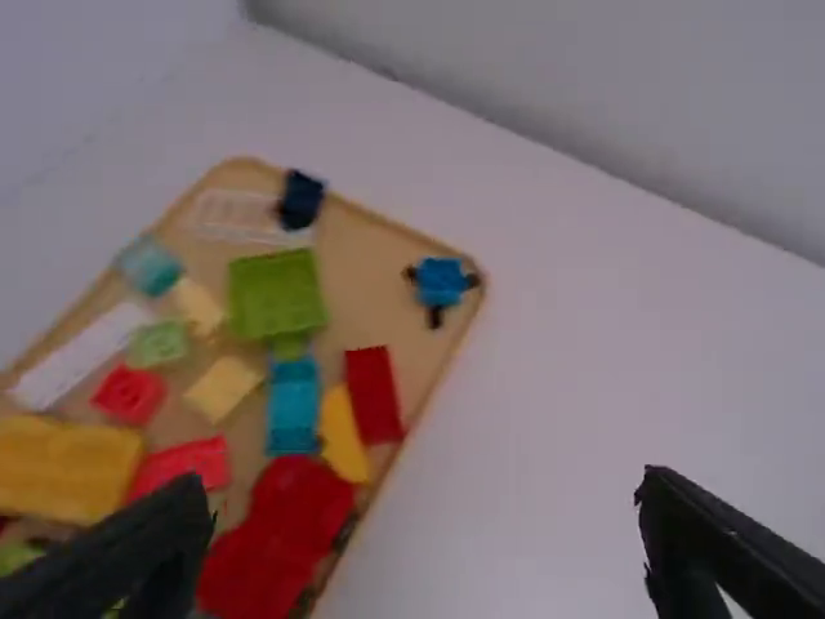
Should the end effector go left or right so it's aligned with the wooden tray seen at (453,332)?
right
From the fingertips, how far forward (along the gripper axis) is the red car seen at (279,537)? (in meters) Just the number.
0.131
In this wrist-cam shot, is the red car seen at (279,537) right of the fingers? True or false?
false
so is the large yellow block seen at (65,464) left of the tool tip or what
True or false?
true
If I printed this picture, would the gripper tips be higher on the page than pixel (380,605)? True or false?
true
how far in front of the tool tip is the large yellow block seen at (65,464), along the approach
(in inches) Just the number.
6.4
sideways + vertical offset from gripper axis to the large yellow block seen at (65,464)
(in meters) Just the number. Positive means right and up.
-0.220, -0.144
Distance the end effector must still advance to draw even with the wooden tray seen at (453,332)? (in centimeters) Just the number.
27.1
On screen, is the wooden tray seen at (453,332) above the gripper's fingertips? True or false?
true
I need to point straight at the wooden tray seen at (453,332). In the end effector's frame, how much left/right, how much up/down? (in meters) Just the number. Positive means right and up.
0.022, -0.110
